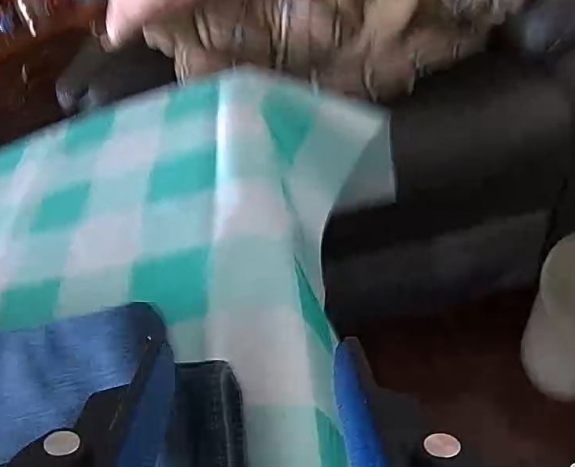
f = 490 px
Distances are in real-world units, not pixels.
> How far is the spot at column 550, row 110 to the spot at column 236, row 270?
22.2 in.
> Between the spot at column 297, row 172 and the spot at column 232, row 385, what's the distance?
10.8 in.
> depth from camera for the spot at column 463, row 277
32.5 in.
> nearer the camera? the spot at column 232, row 385 or the spot at column 550, row 110
The spot at column 232, row 385.
> From where the camera sits, does the spot at column 236, row 403 lie nearer than the spot at column 297, row 172? True or false?
True.
> How much distance separates the camera from the spot at column 511, row 294?
37.2 in.
> Could you estimate how far the spot at column 236, row 270 is from the camera?
11.3 in.
> Judging from the image, how far is the spot at column 511, row 294 from the spot at column 463, row 277?
8.1 in.
